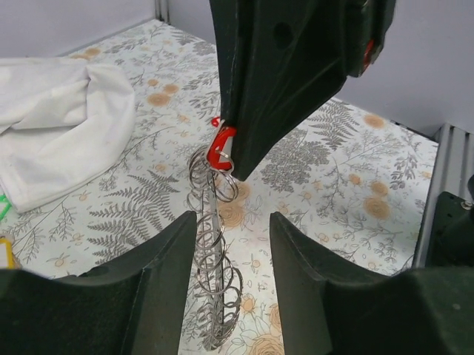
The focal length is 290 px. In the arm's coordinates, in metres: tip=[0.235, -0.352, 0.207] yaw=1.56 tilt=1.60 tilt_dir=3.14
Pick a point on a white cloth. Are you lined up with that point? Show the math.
White cloth: pixel (68, 109)
Going straight down, the gripper lands at: (206, 325)
Gap right in the picture ≈ -0.225 m
Gap up in the picture ≈ 0.272 m
Picture right, in the arm's axes = (cos(yaw), sin(yaw)) = (cos(1.56), sin(1.56)) = (0.011, 1.000)
Picture up, in the arm's axes = (-sin(yaw), cos(yaw)) = (-1.000, 0.011)
Move = gap right × picture right + gap up × picture up = -0.225 × (0.011, 1.000) + 0.272 × (-1.000, 0.011) = (-0.274, -0.222) m
New position = tip + move = (0.235, -0.352) + (-0.274, -0.222) = (-0.039, -0.574) m
Length of the move = √((-0.274)² + (-0.222)²) = 0.353 m
Lined up (within 0.02 m)? 0.353 ≥ 0.02, so no
